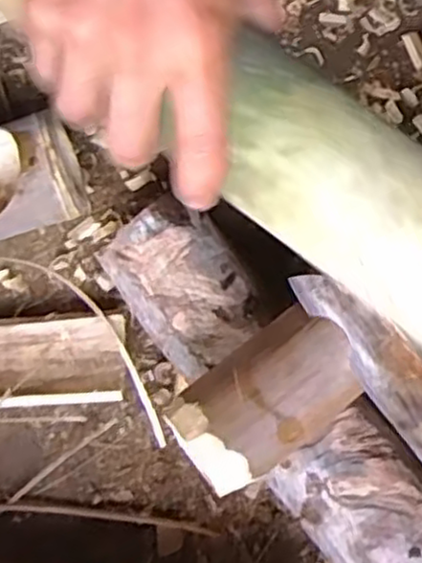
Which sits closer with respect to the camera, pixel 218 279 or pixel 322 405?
pixel 322 405

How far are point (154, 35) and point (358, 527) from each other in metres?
0.270

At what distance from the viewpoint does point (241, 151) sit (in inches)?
11.35

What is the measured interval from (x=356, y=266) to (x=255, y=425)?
0.096 m

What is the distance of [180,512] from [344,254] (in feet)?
0.694

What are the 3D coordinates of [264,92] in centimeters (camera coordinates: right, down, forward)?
(2.2, -7.7, 28.1)

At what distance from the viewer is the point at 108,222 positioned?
483 millimetres

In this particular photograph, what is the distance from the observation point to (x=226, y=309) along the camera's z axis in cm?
40.8

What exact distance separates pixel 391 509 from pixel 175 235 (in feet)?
0.620

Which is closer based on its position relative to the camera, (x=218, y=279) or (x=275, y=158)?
(x=275, y=158)

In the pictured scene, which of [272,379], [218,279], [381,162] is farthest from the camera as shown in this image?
[218,279]

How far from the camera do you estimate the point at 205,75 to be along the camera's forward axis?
0.881 ft

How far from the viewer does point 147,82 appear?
0.275 metres

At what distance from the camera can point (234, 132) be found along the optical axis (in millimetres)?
286

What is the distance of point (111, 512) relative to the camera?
44.2cm

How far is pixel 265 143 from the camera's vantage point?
0.935 feet

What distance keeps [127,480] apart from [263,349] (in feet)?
0.448

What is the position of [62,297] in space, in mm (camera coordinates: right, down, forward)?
(-94, 8, 474)

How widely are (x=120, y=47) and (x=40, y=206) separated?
18.5cm

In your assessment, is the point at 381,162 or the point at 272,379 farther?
the point at 272,379

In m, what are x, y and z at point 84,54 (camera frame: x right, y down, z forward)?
(-0.049, -0.089, 0.271)

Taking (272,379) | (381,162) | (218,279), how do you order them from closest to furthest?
(381,162) → (272,379) → (218,279)

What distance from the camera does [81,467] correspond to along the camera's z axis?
1.472 feet
